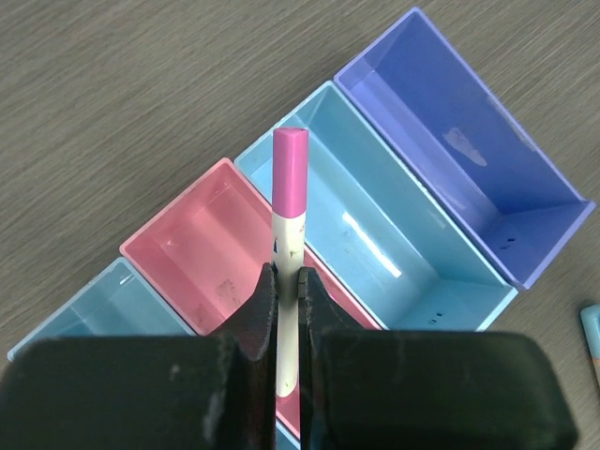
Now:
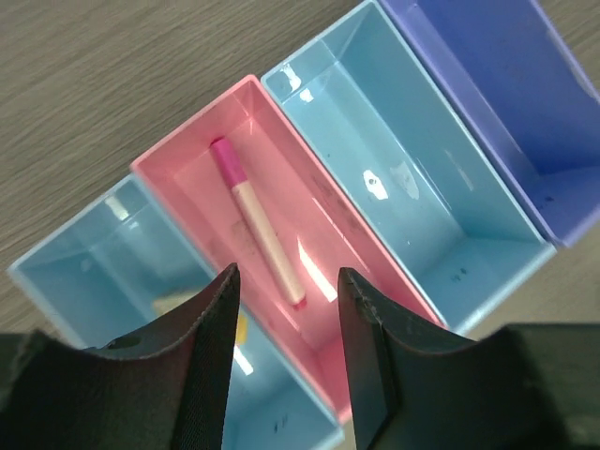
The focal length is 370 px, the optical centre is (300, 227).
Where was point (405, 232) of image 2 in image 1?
[382, 279]
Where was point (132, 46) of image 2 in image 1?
[116, 127]
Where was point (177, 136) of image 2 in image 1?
[161, 217]
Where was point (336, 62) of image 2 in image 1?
[305, 128]
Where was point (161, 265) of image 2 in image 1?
[153, 330]
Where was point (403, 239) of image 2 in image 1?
[379, 285]
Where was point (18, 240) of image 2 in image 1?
[13, 317]
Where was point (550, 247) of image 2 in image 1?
[512, 290]
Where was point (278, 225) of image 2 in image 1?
hidden
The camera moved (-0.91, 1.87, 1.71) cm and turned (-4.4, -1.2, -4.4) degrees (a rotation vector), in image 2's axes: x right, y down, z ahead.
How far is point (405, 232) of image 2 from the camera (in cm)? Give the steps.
In image 1: (382, 279)
Lens distortion: small
Corrected for the turn = (382, 279) rotated by (4.4, 1.2, 4.4) degrees = (386, 257)
Shift in y = 257 - 232 = 25 px
Pixels from centre = 257 - 227 = 30 px
Depth = (focal length * move down - pixels from centre * move ahead) / shift = (370 * 1.87 - 30 * 1.71) / 25 = (691.9 - 51.3) / 25 = 640.6 / 25 = 25.6 cm
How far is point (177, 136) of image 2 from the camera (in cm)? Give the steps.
In image 1: (161, 217)
Lens distortion: small
Corrected for the turn = (161, 217) rotated by (4.4, 1.2, 4.4) degrees = (171, 178)
Shift in y = 178 - 136 = 42 px
Pixels from centre = 178 - 227 = -49 px
Depth = (focal length * move down - pixels from centre * move ahead) / shift = (370 * 1.87 - (-49) * 1.71) / 42 = (691.9 - (-83.79)) / 42 = 775.69 / 42 = 18.5 cm
